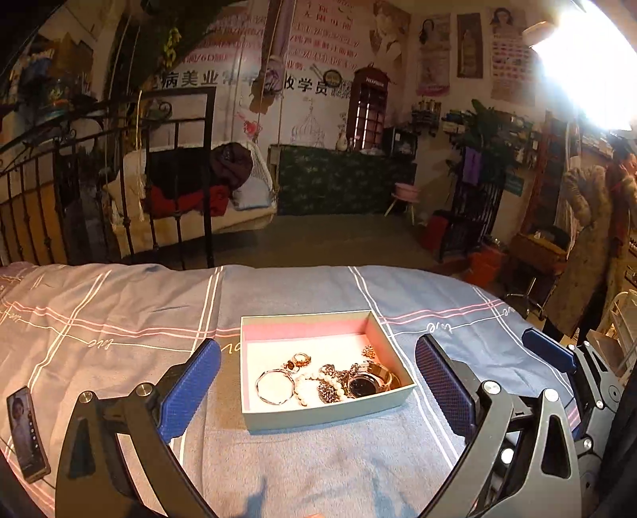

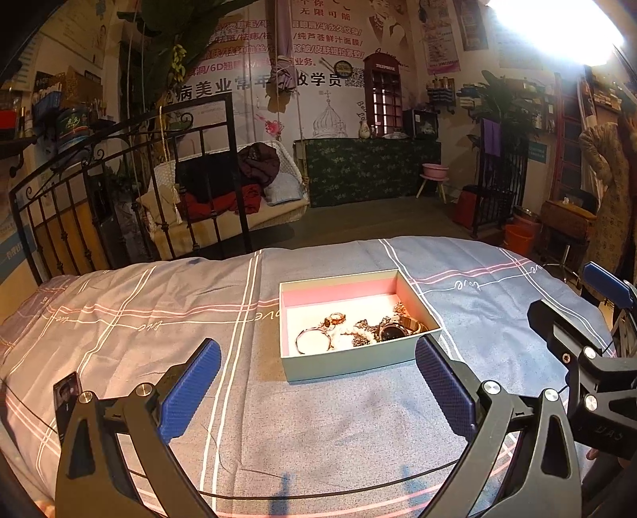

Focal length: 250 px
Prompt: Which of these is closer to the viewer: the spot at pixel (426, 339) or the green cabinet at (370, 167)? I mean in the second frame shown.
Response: the spot at pixel (426, 339)

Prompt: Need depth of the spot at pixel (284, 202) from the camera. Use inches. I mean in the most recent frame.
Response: 61.8 in

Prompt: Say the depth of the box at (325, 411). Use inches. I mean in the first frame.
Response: 9.1 in

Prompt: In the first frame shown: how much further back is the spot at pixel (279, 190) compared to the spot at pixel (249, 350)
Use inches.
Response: 81.7 in

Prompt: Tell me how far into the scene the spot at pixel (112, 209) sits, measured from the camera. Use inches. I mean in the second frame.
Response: 46.8 in

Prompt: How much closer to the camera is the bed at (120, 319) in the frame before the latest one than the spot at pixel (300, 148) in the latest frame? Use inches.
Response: 82.8 in

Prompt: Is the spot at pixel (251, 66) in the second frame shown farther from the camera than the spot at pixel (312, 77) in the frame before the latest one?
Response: no

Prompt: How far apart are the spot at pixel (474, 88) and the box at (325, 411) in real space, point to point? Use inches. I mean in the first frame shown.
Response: 135.1 in

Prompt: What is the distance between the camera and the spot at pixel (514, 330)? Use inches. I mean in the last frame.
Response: 11.7 in

